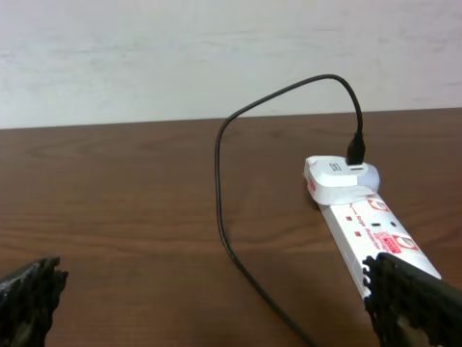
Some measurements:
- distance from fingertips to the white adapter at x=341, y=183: 273 mm.
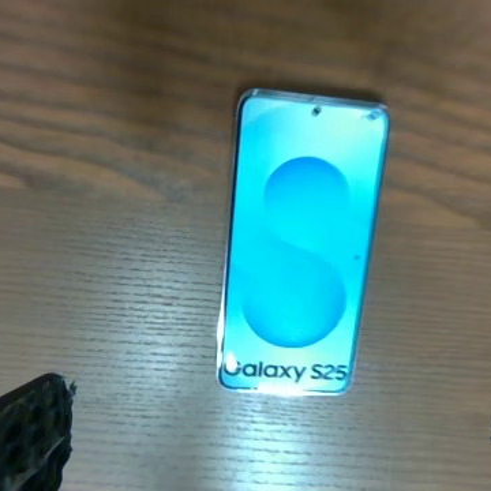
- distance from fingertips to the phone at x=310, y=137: 133 mm.
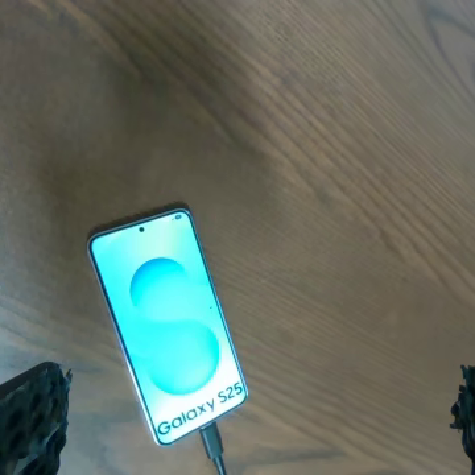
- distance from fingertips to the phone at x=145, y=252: 198 mm.
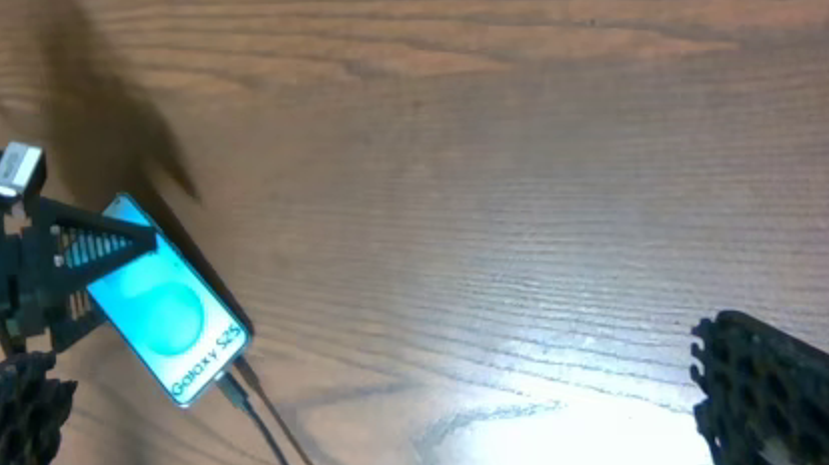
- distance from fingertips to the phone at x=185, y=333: 363 mm.
